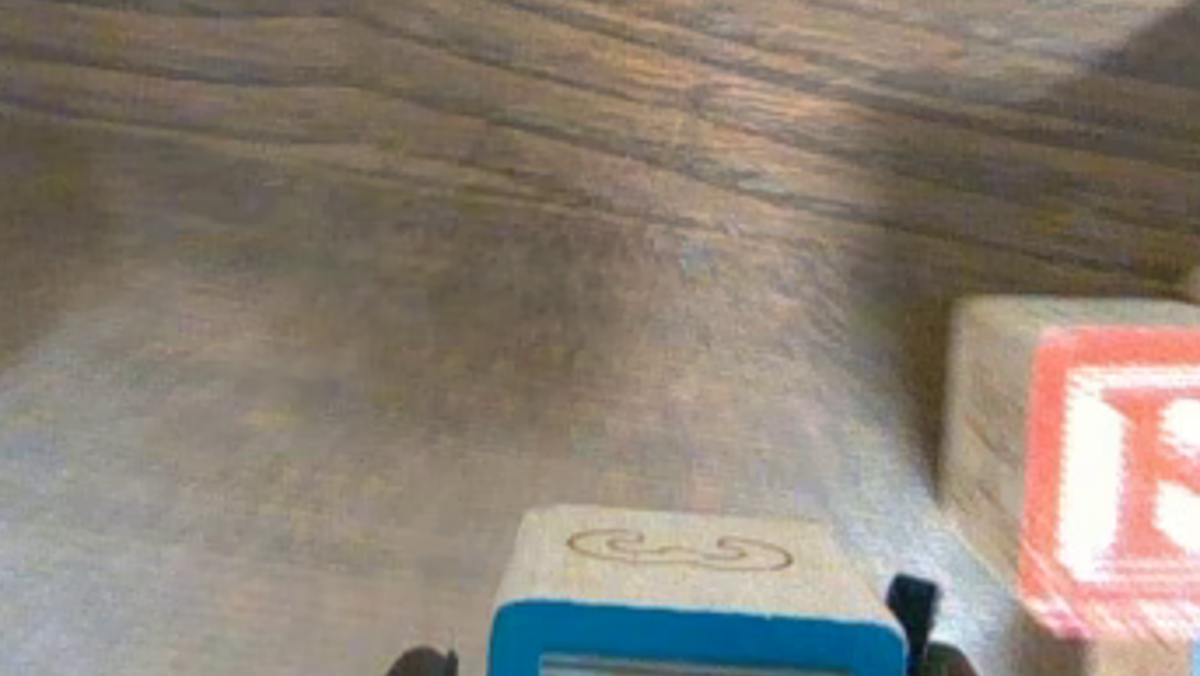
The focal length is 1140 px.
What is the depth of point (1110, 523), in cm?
11.5
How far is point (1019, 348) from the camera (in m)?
0.118
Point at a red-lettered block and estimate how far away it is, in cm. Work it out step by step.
Location: (1191, 443)
Edges: (1186, 327), (1186, 635)
Apparent size = 635 - 327 = 308 px
Real size ≈ 3.3 cm
Depth = focal length · real size / apparent size = 1140 · 3.3 / 308 = 12.2 cm
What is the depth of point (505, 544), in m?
0.148
